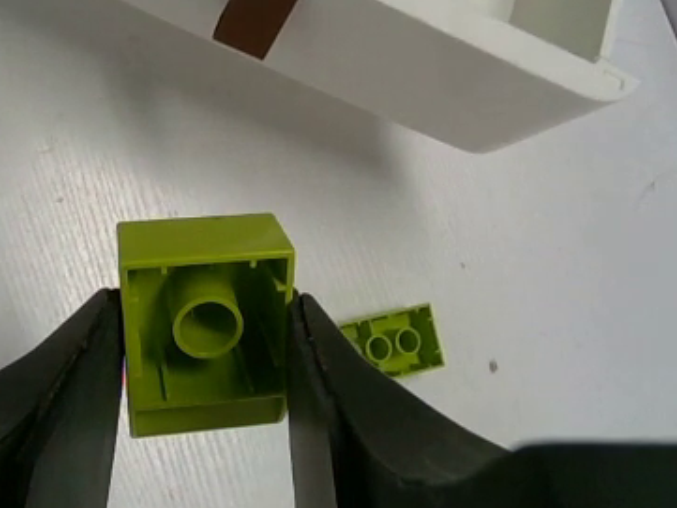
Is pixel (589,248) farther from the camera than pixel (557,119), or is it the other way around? pixel (589,248)
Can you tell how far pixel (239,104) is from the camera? 36.9 cm
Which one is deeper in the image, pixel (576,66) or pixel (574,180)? pixel (574,180)
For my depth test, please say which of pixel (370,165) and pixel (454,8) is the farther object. pixel (370,165)
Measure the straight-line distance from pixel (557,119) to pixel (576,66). 2.6 cm
